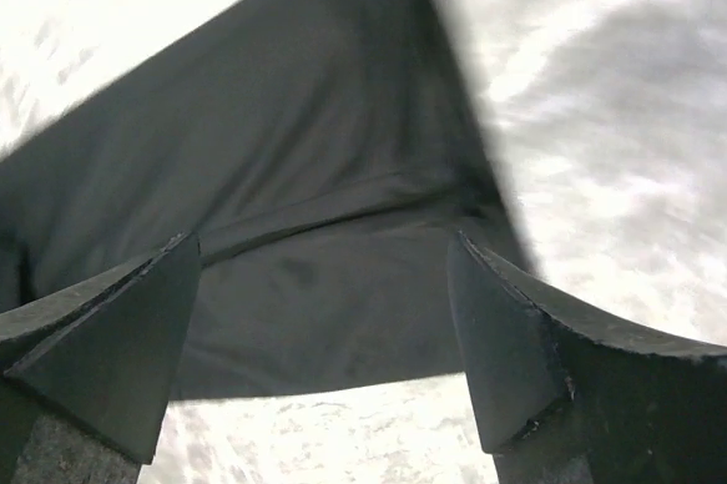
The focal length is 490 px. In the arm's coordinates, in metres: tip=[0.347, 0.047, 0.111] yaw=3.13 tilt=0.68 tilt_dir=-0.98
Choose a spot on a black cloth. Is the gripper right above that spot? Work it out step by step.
Black cloth: at (301, 132)
Going straight down, the gripper lands at: (415, 159)
Offset right in the image ≈ -0.061 m
Offset up in the image ≈ 0.008 m
Image right, in the arm's axes = (cos(yaw), sin(yaw)) = (cos(3.13), sin(3.13)) = (-1.000, 0.012)
Image up, in the arm's axes = (-sin(yaw), cos(yaw)) = (-0.012, -1.000)
Move = offset right × image right + offset up × image up = -0.061 × (-1.000, 0.012) + 0.008 × (-0.012, -1.000) = (0.061, -0.009) m
New position = tip + move = (0.347, 0.047) + (0.061, -0.009) = (0.408, 0.038) m
Length of the move = √(0.061² + (-0.009)²) = 0.062 m
Lined up (within 0.02 m)? 0.062 ≥ 0.02, so no
